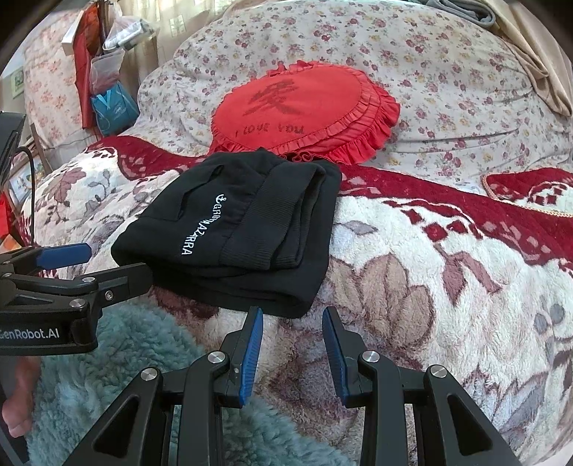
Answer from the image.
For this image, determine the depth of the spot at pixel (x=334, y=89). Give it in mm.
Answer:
386 mm
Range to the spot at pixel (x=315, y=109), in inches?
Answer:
14.7 in
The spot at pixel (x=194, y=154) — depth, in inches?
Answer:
21.7 in
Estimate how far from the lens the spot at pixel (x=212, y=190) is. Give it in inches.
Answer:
8.0 in
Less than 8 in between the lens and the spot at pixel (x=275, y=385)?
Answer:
yes
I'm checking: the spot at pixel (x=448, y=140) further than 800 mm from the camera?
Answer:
no
